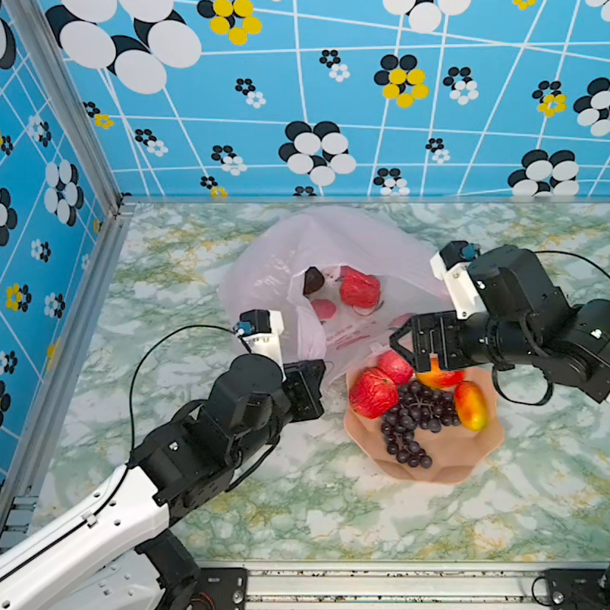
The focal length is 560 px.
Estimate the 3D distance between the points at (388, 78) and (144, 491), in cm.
80.9
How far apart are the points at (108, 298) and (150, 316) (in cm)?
9.9
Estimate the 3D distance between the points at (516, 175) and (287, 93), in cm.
52.9
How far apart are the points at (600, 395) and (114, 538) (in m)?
0.450
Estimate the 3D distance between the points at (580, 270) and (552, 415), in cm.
32.4
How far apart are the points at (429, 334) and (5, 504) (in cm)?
74.2
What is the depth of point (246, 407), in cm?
56.2
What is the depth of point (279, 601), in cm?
76.8
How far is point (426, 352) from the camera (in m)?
0.638
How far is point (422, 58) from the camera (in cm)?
101.4
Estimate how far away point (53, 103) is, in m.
1.034
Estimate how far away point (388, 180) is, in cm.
124.3
